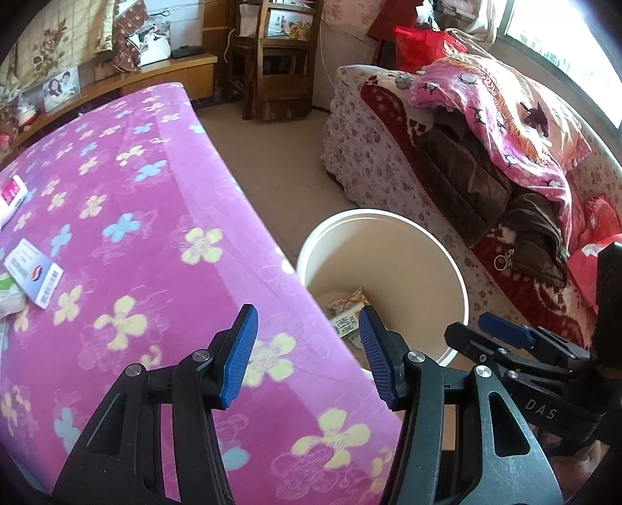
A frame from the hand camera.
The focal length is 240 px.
Can you tell if the spot at (425, 209) is closer to the camera than the spot at (325, 53)? Format: JSON
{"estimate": true}

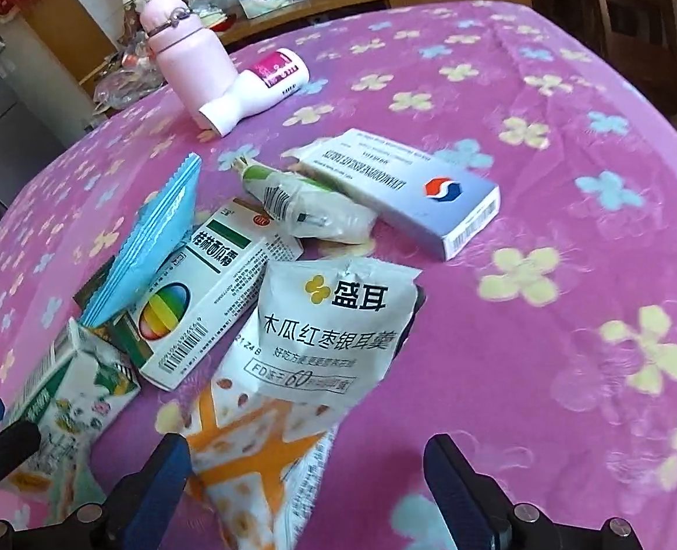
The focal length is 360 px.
Can you tell if the spot at (38, 140) is closer to the camera than the spot at (101, 229)? Format: JSON
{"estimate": false}

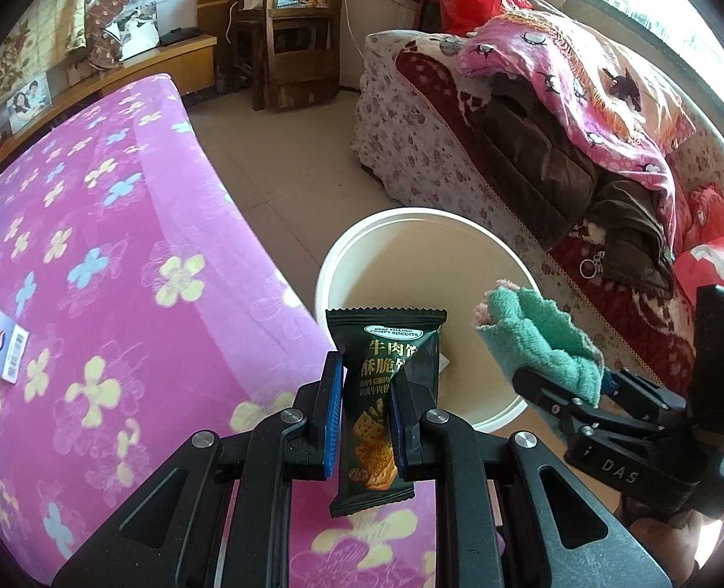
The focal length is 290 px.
Can you tell if the spot at (610, 305) is closer to the camera than the spot at (484, 195)? Format: JSON
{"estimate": true}

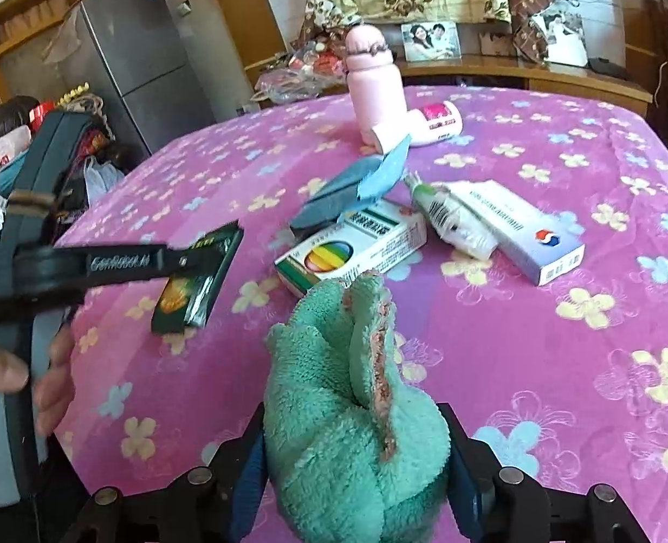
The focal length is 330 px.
Can you tell if the spot at (455, 479) is closer to the camera than the spot at (613, 315)? Format: JSON
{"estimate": true}

